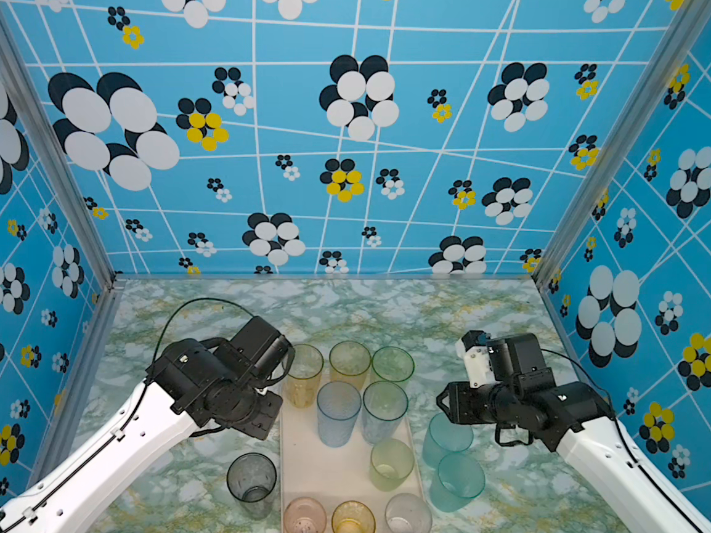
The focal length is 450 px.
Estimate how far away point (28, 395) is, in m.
0.93
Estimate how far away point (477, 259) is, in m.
1.23
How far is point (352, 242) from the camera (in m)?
1.20
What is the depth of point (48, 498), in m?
0.41
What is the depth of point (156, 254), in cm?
121.8
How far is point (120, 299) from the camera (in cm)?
119.3
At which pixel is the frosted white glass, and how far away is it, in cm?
(407, 522), 82.5 cm
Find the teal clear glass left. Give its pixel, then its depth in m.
(385, 400), 0.870 m
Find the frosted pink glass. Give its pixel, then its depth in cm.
(305, 519), 82.8 cm
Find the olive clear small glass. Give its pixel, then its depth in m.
(353, 525), 0.825 m
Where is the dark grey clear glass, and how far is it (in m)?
(253, 487), 0.867 m
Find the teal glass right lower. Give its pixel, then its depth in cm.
(463, 480), 81.5 cm
